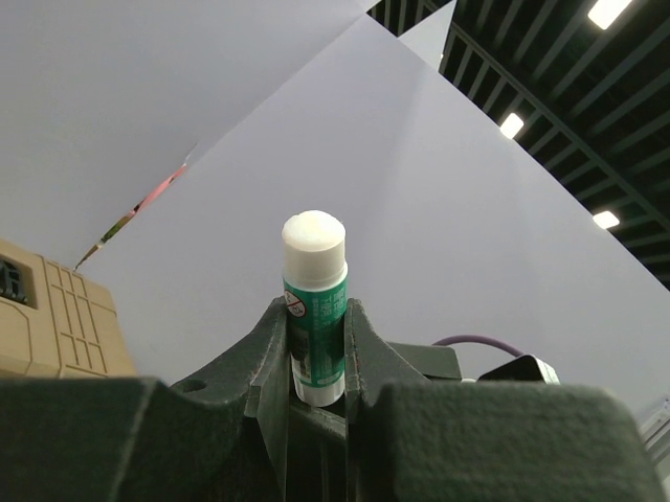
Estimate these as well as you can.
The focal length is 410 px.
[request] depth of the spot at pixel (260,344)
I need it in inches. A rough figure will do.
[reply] 4 in
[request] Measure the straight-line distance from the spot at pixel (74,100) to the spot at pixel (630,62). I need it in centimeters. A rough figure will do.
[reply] 218 cm
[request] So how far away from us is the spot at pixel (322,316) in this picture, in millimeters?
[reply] 126 mm
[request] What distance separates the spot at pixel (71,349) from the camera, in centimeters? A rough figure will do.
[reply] 44 cm
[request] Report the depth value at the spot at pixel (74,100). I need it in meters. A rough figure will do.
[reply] 0.61 m
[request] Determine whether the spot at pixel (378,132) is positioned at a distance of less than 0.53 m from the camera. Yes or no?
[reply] No
